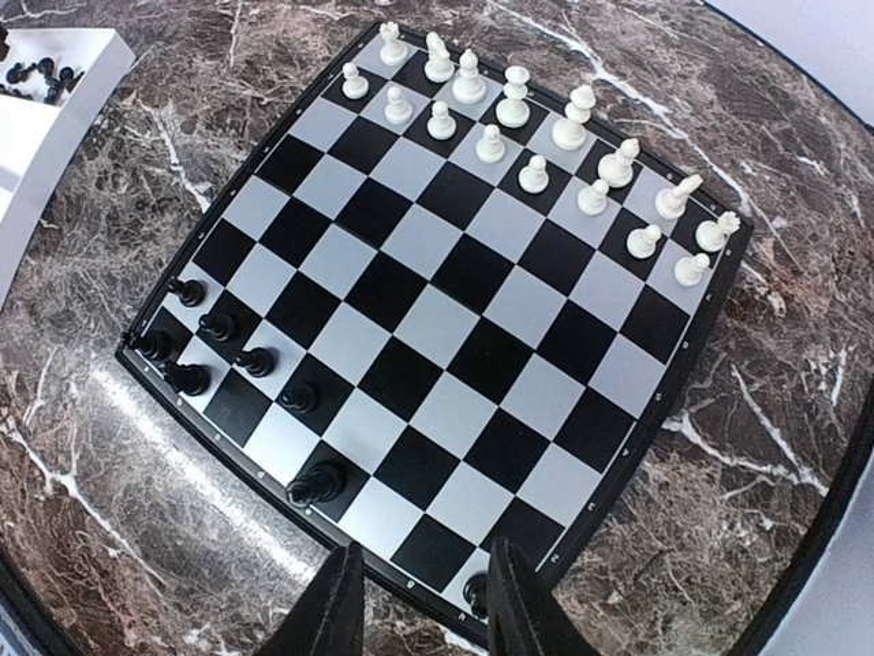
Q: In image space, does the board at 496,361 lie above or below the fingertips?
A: In the shot, the board at 496,361 is above the fingertips.
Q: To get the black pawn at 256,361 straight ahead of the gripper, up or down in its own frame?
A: Shift down.
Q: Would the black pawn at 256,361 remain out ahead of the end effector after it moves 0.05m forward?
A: yep
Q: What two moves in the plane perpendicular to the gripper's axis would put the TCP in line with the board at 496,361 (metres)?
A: You'd move 0.034m right and 0.025m down.
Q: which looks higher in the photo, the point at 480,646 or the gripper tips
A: In the photo, the gripper tips appear higher than the point at 480,646.
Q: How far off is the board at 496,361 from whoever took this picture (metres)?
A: Approximately 0.227m.
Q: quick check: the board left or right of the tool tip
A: That's right.
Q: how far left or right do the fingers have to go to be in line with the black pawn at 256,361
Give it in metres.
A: Close to 0.085m left.
